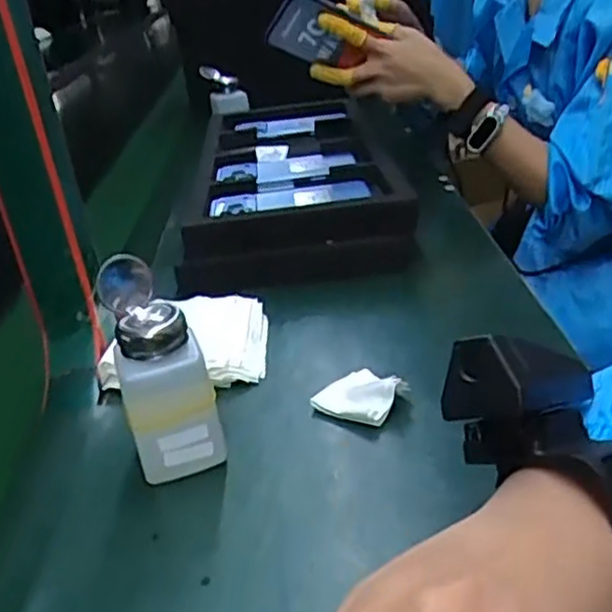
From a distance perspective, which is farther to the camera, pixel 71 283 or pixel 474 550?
pixel 71 283

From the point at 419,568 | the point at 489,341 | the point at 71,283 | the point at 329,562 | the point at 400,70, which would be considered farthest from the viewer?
the point at 400,70

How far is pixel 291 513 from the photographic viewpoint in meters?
0.408

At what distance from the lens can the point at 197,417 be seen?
425mm

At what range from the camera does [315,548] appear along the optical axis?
384mm

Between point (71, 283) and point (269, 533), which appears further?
point (71, 283)

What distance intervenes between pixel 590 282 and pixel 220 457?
1.788ft

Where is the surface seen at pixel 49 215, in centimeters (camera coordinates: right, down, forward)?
(-17.6, -6.2, 49.7)

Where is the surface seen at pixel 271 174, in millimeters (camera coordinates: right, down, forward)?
(-38, -146, 796)

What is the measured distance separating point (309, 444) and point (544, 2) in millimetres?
555

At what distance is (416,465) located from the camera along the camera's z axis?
0.435 m

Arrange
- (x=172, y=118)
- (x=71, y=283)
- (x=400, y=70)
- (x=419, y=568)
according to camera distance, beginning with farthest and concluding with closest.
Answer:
(x=172, y=118)
(x=400, y=70)
(x=71, y=283)
(x=419, y=568)

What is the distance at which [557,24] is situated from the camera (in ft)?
2.379

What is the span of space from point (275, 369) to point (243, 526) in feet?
0.536

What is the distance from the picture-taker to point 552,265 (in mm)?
878

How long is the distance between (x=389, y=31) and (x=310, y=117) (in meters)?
0.203

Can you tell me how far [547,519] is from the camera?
23.2 cm

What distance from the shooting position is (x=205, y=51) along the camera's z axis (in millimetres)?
1343

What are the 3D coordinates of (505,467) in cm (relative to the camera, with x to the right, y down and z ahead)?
(7.3, 5.9, 25.8)

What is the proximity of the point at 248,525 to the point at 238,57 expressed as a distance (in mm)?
1115

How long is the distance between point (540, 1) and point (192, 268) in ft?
1.526

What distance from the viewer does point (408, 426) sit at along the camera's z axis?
1.529 feet

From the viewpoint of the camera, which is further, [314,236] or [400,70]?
[400,70]
